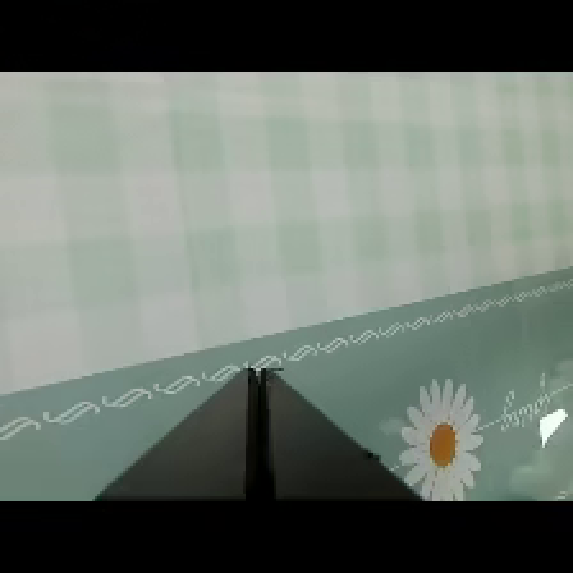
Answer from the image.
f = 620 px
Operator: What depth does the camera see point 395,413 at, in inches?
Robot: 20.1 in.
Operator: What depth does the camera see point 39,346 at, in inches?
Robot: 13.2 in.
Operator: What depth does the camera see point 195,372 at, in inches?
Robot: 15.6 in.
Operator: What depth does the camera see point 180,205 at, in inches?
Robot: 15.5 in.
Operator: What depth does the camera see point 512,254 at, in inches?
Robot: 24.8 in.
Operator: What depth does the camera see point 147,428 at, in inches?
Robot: 14.6 in.
